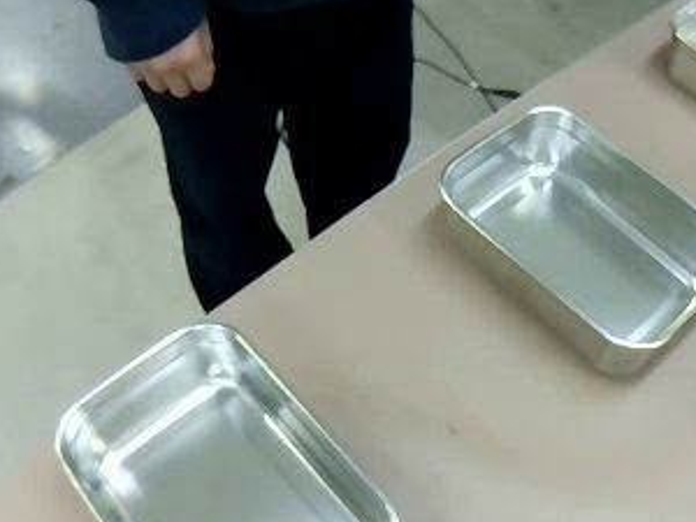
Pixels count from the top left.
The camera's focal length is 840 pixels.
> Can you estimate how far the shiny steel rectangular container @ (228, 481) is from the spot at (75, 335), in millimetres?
1235 millimetres
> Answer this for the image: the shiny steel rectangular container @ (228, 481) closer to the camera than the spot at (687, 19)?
Yes
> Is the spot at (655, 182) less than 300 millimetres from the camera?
No
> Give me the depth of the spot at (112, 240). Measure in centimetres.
175.6 centimetres
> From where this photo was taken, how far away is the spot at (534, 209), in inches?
23.4 inches
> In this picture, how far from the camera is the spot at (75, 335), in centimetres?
162.7 centimetres
